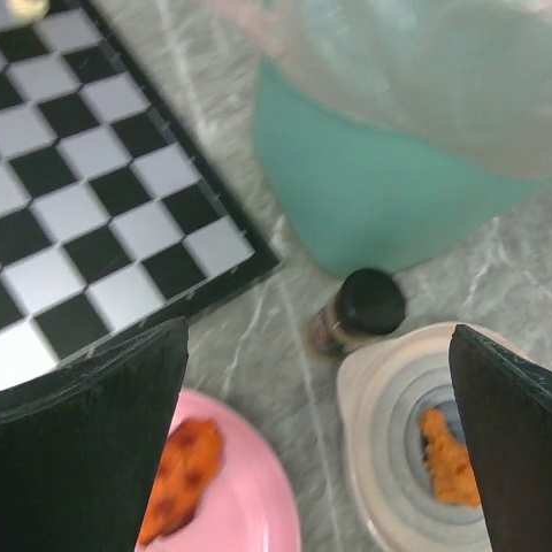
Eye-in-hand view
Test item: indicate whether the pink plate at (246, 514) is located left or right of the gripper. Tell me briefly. Hmm, left.
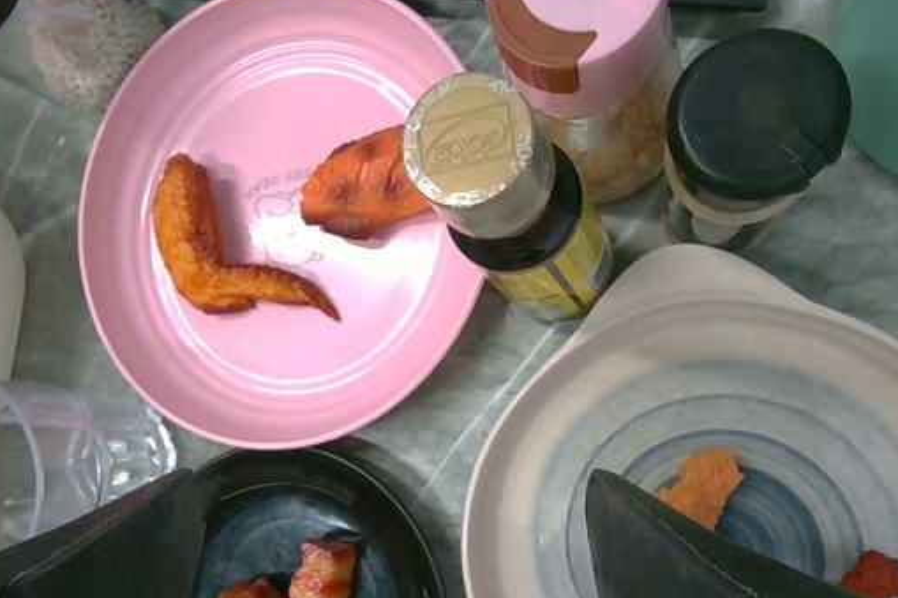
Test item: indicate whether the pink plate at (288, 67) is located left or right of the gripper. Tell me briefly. Hmm, left.
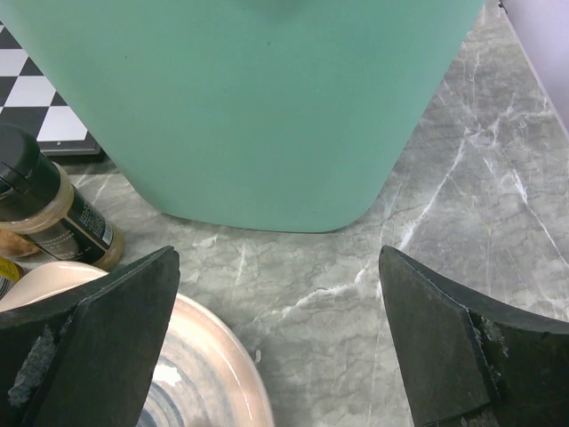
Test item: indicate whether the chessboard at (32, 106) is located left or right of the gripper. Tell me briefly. Hmm, left.
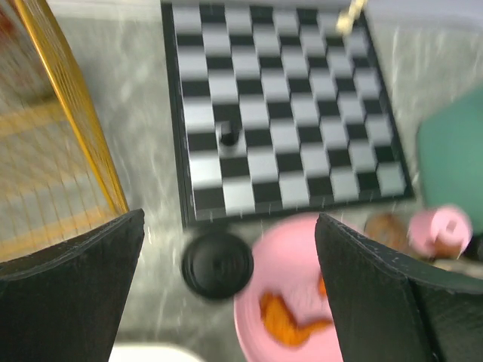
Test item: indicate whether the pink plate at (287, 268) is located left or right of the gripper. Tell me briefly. Hmm, right.
